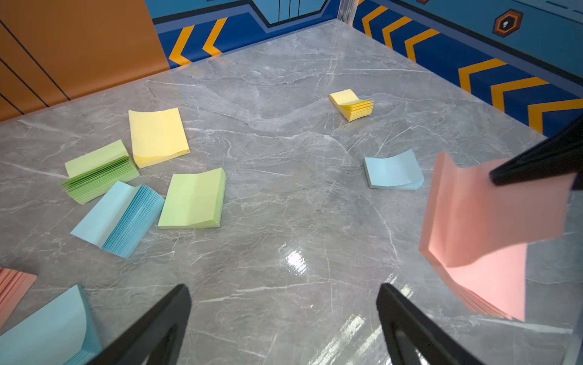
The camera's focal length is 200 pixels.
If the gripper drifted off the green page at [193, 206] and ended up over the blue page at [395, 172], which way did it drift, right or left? right
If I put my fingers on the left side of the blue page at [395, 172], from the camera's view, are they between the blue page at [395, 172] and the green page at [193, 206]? yes
